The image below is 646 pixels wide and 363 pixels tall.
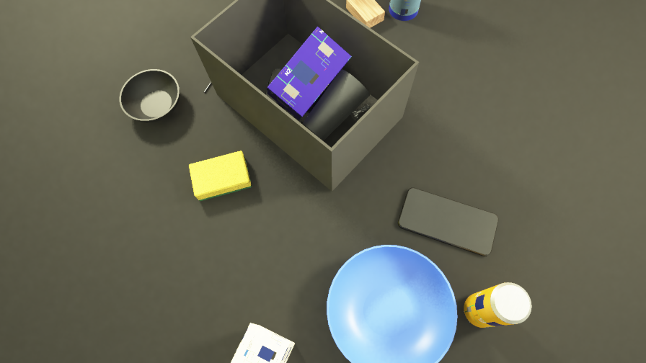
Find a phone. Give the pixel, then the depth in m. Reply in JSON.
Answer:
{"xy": [448, 221], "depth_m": 0.735}

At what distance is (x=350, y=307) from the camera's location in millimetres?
688

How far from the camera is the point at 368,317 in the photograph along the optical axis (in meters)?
0.687

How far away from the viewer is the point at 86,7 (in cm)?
92.9

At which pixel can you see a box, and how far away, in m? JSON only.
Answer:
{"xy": [308, 73], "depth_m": 0.690}

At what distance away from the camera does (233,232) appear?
2.446ft

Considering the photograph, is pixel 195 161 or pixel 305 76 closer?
pixel 305 76

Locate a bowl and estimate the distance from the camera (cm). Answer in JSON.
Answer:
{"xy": [150, 96], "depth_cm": 84.2}

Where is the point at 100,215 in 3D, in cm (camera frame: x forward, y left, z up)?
(76.2, 39.2, -6.0)

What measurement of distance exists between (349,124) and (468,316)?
38.9 cm

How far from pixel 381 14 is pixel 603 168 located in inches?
19.88

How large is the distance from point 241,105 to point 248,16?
0.155m

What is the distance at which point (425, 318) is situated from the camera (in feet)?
2.234

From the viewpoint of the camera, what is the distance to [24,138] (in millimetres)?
820

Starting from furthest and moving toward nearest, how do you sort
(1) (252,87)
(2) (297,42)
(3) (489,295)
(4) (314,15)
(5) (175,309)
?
(2) (297,42) > (4) (314,15) > (5) (175,309) > (1) (252,87) > (3) (489,295)

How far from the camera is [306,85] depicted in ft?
2.267

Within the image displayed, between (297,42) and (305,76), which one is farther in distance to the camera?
(297,42)

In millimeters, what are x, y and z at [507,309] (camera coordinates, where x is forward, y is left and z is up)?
(562, -240, -166)

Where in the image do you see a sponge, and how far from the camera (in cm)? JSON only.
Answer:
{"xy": [220, 176], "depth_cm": 75.2}

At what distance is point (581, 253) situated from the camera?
71.9cm

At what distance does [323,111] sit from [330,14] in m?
0.167
